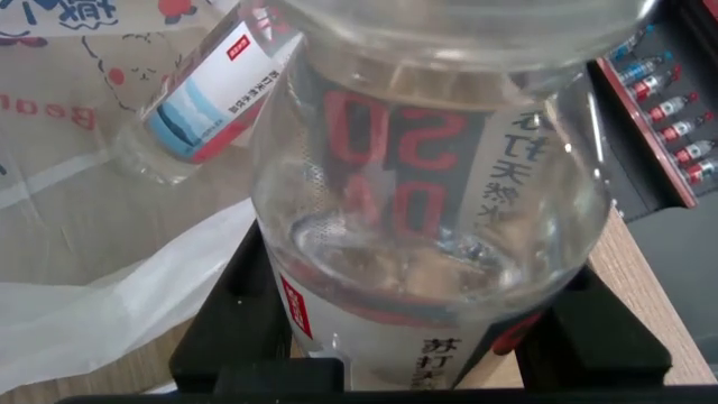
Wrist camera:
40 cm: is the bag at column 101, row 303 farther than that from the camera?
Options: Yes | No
No
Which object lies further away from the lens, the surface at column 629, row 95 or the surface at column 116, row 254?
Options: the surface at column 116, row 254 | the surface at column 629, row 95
the surface at column 629, row 95
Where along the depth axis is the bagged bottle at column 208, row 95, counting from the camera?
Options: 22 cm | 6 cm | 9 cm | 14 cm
22 cm
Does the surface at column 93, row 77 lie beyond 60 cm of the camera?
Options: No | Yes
No
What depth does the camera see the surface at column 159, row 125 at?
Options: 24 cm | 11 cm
24 cm
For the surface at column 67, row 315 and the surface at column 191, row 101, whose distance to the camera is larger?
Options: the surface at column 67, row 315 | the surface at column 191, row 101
the surface at column 191, row 101
